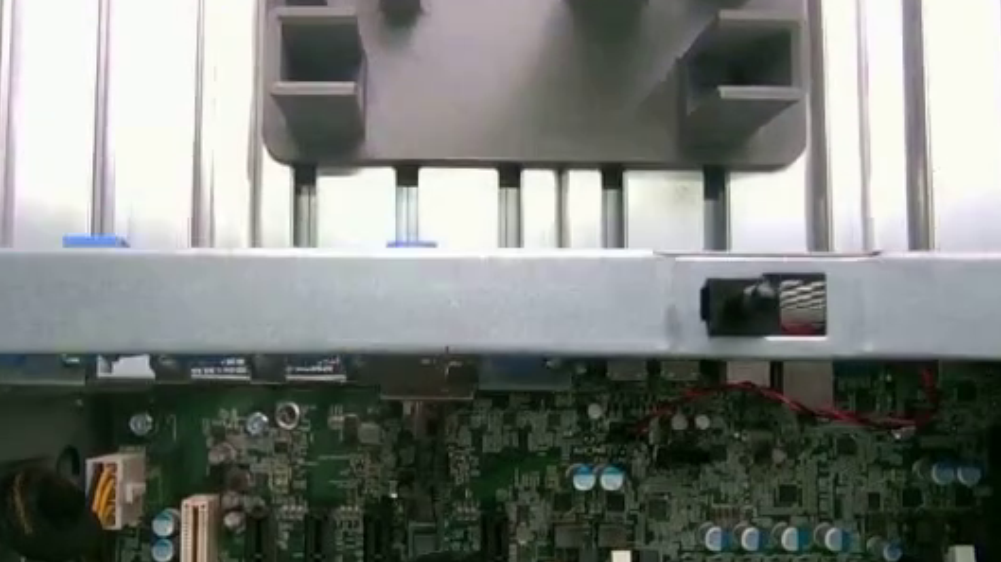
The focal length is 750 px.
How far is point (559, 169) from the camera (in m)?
0.290
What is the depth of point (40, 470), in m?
0.220
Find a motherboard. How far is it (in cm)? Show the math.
Location: (672, 500)
Edge pixels: (121, 529), (968, 546)
Apparent size = √((968 - 121)² + (546 - 529)²) = 847 px
Physical size ≈ 29.4 cm
Depth = focal length × physical size / apparent size = 750 × 29.4 / 847 = 26.0 cm
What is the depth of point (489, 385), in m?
0.157
